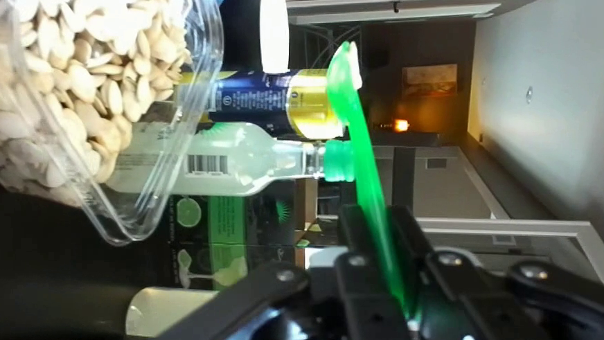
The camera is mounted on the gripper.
I need to know which of the point at (401, 75) and the point at (448, 202) is farther from the camera.
point at (401, 75)
What is the depth value of the point at (521, 125) (metres)? Just the number.
4.91
Is the point at (28, 117) or is the point at (529, 91) the farther one from the camera?
point at (529, 91)
Which is the more faraway one, the point at (317, 109) or the point at (374, 58)?
point at (374, 58)
What's the distance between the point at (448, 202) and the point at (317, 109) (metres)? Just the number.
5.17
